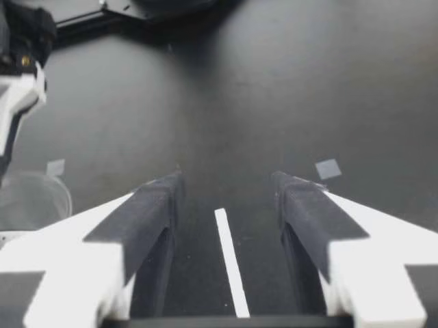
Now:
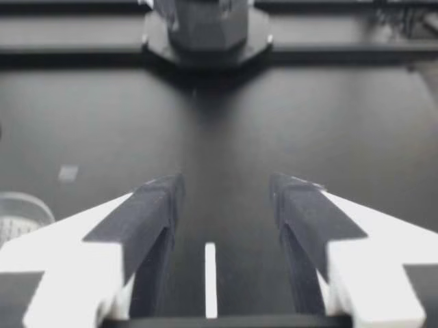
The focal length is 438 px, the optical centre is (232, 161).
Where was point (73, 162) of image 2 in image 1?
[58, 155]
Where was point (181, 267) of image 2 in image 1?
[194, 242]
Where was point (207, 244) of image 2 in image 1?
[216, 211]
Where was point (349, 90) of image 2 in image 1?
[338, 2]
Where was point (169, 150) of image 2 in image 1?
[156, 118]
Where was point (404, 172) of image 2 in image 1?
[417, 81]
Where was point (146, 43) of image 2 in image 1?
[105, 3]
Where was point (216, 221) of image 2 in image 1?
[221, 184]
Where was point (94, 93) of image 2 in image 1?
[64, 74]
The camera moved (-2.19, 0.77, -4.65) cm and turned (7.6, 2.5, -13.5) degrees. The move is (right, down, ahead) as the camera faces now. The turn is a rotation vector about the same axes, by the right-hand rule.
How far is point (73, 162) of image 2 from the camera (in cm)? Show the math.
Same point in image 1: (58, 155)
Lens distortion: small
Without the rotation = (58, 155) rotated by (-7.6, -2.5, 13.5) degrees = (35, 170)
Parallax in x = 35 - 73 = -38 px
Pixels from centre = 35 - 232 = -197 px
Depth = (focal length * move right - pixels from centre * move ahead) / parallax = (438 * (-2.19) - (-197) * (-4.65)) / (-38) = (-959.22 - 916.05) / (-38) = -1875.27 / (-38) = 49.3 cm
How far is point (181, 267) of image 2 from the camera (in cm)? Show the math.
Same point in image 1: (194, 242)
Lens distortion: small
Without the rotation = (194, 242) rotated by (-7.6, -2.5, 13.5) degrees = (148, 290)
Parallax in x = 148 - 181 = -33 px
Pixels from centre = 148 - 232 = -84 px
Depth = (focal length * move right - pixels from centre * move ahead) / parallax = (438 * (-2.19) - (-84) * (-4.65)) / (-33) = (-959.22 - 390.6) / (-33) = -1349.82 / (-33) = 40.9 cm
